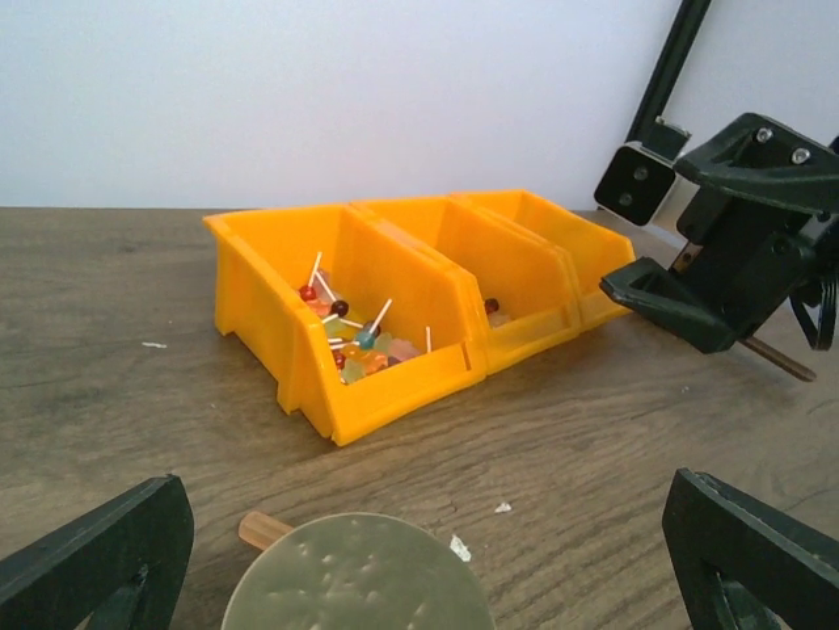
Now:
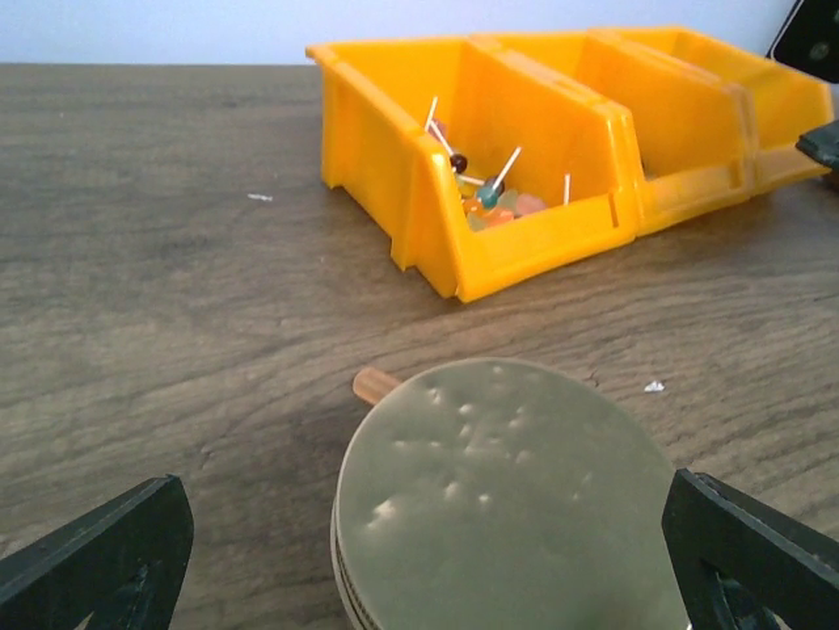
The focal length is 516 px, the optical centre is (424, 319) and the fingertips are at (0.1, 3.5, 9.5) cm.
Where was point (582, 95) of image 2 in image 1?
[437, 261]
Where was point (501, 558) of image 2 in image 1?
out of view
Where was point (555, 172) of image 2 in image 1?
[421, 320]
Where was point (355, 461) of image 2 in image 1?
[236, 612]
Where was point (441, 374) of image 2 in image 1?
[309, 529]
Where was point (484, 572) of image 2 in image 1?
out of view
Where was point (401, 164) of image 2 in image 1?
[285, 326]
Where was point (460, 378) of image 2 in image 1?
[324, 532]
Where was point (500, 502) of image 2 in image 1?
out of view
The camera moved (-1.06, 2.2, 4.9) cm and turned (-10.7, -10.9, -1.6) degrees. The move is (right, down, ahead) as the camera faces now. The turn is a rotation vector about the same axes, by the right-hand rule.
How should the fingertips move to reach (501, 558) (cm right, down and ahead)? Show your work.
Match in image 1: out of view, so can't triangulate
Depth by eye ~ 10.5 cm
Right of the camera = (x - centre x) * depth / focal length = (501 - 424) * 10.5 / 516 = 1.6 cm
Down from the camera = (y - centre y) * depth / focal length = (558 - 319) * 10.5 / 516 = 4.9 cm
From the fingertips = (right, down, depth) - fingertips = (1.6, 4.9, 10.5) - (0.1, 3.5, 9.5) = (1.5, 1.4, 1.0) cm
Between the fingers? maybe
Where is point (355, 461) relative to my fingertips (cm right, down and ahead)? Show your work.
Match in image 1: (236, 612)
Lens distortion: small, but the point shifts too little to triangulate reliably
Depth by eye ~ 11.8 cm
Right of the camera = (x - centre x) * depth / focal length = (355 - 424) * 11.8 / 516 = -1.6 cm
Down from the camera = (y - centre y) * depth / focal length = (461 - 319) * 11.8 / 516 = 3.2 cm
From the fingertips = (right, down, depth) - fingertips = (-1.6, 3.2, 11.8) - (0.1, 3.5, 9.5) = (-1.7, -0.3, 2.3) cm
Between the fingers? no
